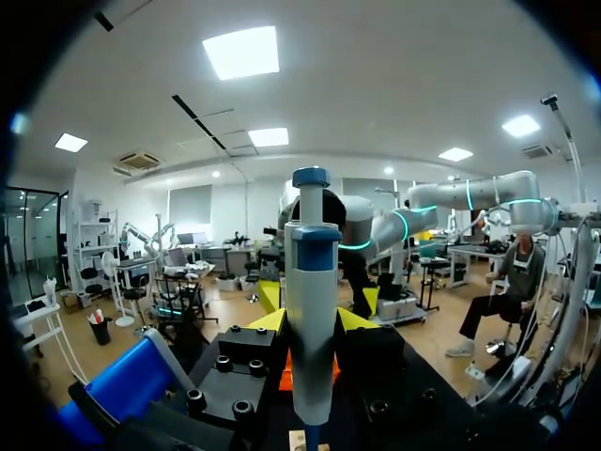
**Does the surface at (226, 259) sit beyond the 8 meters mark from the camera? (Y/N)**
N

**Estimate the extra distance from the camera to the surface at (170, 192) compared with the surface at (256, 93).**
3.43 meters

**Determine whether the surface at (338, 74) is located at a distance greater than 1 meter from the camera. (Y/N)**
Y

